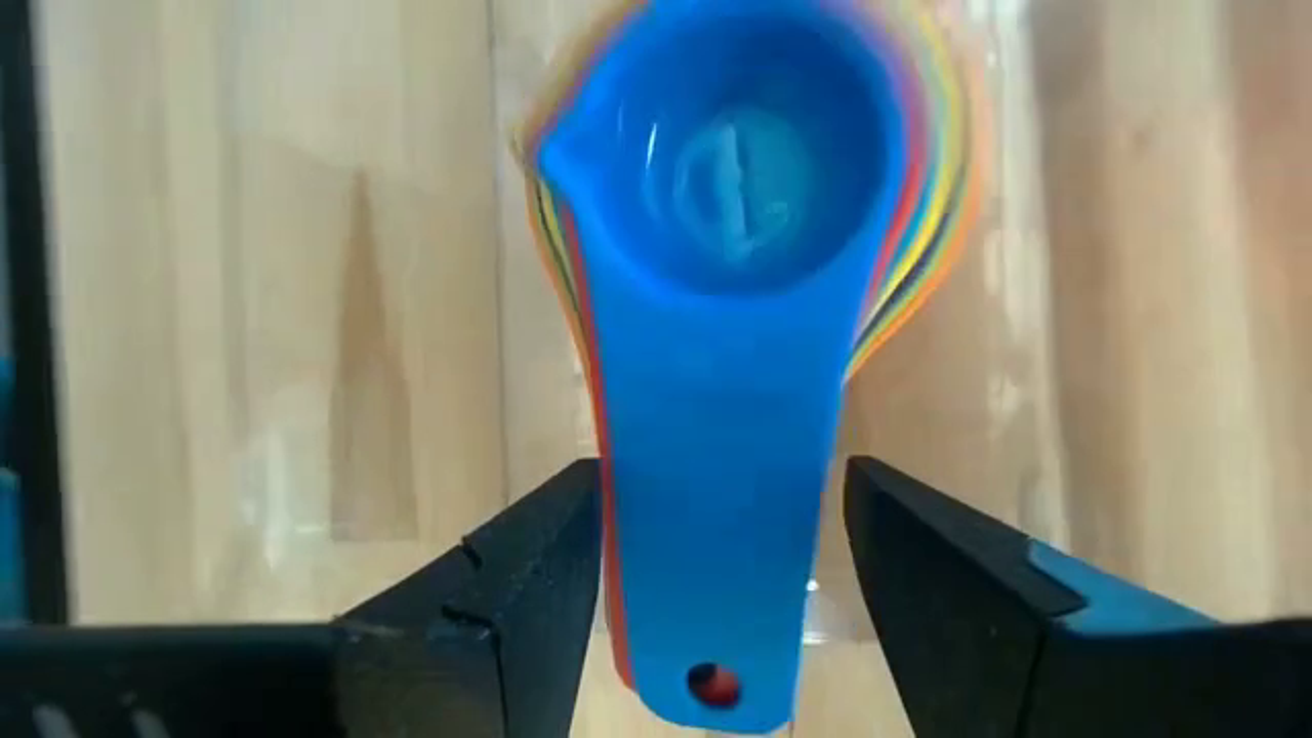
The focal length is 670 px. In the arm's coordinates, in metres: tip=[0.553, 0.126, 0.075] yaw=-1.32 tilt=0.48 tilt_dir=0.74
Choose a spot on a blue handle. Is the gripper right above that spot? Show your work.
Blue handle: at (716, 595)
Where the gripper would land: (735, 485)
Gap right in the image ≈ -0.003 m
Gap up in the image ≈ -0.018 m
Image right, in the arm's axes = (cos(yaw), sin(yaw)) = (cos(-1.32), sin(-1.32)) = (0.248, -0.969)
Image up, in the arm's axes = (-sin(yaw), cos(yaw)) = (0.969, 0.248)
Move = gap right · image right + gap up · image up = -0.003 · (0.248, -0.969) + (-0.018) · (0.969, 0.248) = (-0.018, -0.002) m
Goal = tip + move = (0.553, 0.126) + (-0.018, -0.002) = (0.535, 0.124) m
Length of the move = √((-0.018)² + (-0.002)²) = 0.018 m
Lined up (within 0.02 m)? 0.018 < 0.02, so yes
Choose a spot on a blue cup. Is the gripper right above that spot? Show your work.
Blue cup: at (749, 167)
Where the gripper would land: (735, 485)
Gap right in the image ≈ 0.003 m
Gap up in the image ≈ 0.049 m
Image right, in the arm's axes = (cos(yaw), sin(yaw)) = (cos(-1.32), sin(-1.32)) = (0.248, -0.969)
Image up, in the arm's axes = (-sin(yaw), cos(yaw)) = (0.969, 0.248)
Move = gap right · image right + gap up · image up = 0.003 · (0.248, -0.969) + 0.049 · (0.969, 0.248) = (0.048, 0.009) m
Goal = tip + move = (0.553, 0.126) + (0.048, 0.009) = (0.601, 0.135) m
Length of the move = √(0.048² + 0.009²) = 0.049 m
Lined up (within 0.02 m)? 0.049 ≥ 0.02, so no
